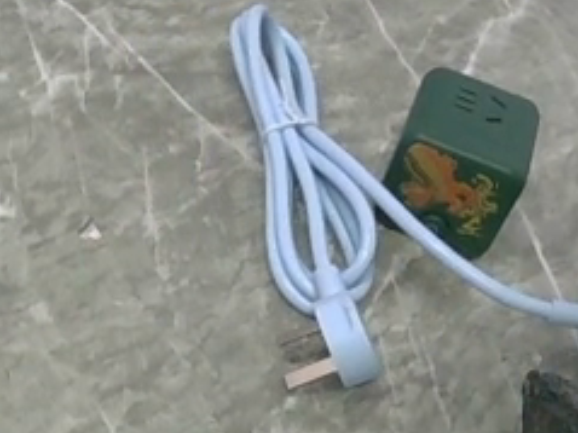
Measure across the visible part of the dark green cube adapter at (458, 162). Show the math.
True size ~ 5.5 cm
Endpoints: (400, 140), (522, 188)
Apparent size = sqrt((522 - 400)**2 + (188 - 140)**2) = 131 px
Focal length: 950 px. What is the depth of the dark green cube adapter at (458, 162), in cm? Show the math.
Depth = focal length * true size / apparent size = 950 * 5.5 / 131 = 39.9 cm
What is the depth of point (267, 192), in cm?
43.8
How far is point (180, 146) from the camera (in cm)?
44.5
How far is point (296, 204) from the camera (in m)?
0.417
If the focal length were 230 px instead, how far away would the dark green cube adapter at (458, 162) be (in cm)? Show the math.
Depth = focal length * true size / apparent size = 230 * 5.5 / 131 = 9.7 cm
